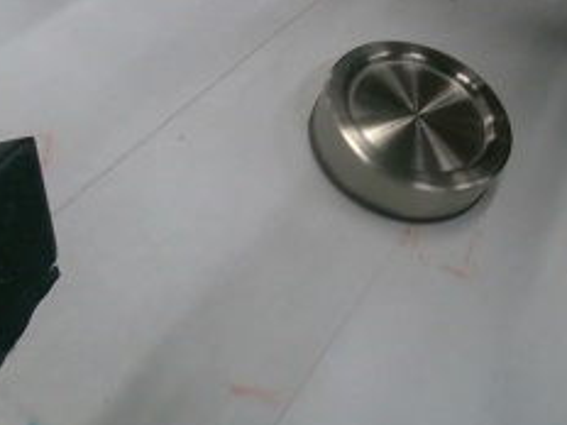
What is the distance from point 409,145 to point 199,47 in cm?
9.5

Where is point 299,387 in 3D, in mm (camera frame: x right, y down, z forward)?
(5, 50, 153)

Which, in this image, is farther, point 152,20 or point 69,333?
point 152,20

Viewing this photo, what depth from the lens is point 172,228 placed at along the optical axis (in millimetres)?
172

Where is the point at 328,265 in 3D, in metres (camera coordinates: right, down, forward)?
(0.015, 0.017, 0.176)

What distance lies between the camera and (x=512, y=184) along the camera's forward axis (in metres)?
0.21

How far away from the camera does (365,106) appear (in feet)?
0.63

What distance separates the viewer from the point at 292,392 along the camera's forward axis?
0.498 feet

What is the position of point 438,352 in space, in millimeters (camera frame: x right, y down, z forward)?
(49, 44, 167)

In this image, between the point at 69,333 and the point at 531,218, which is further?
the point at 531,218

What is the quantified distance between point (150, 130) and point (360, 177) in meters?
0.08

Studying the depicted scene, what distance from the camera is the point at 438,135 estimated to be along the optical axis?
192mm

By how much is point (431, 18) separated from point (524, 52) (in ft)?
0.16

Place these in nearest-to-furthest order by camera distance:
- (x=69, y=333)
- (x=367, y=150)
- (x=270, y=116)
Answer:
(x=69, y=333) < (x=367, y=150) < (x=270, y=116)

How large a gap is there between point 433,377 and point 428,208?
57 millimetres

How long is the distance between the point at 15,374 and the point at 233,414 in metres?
0.06

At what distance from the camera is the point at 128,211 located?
172mm

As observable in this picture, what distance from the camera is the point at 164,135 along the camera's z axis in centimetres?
19.0

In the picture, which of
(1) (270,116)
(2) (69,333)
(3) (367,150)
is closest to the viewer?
(2) (69,333)

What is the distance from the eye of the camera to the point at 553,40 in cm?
26.5

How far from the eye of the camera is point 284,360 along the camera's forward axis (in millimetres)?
157

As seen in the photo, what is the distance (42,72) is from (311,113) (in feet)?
0.33

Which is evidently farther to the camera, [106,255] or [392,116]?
[392,116]
